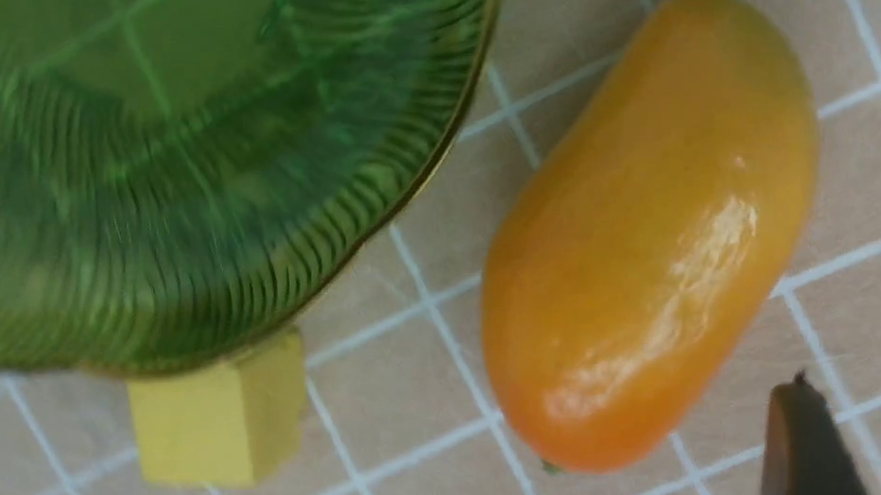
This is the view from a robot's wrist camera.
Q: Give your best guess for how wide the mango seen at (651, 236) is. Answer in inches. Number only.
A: 2.5
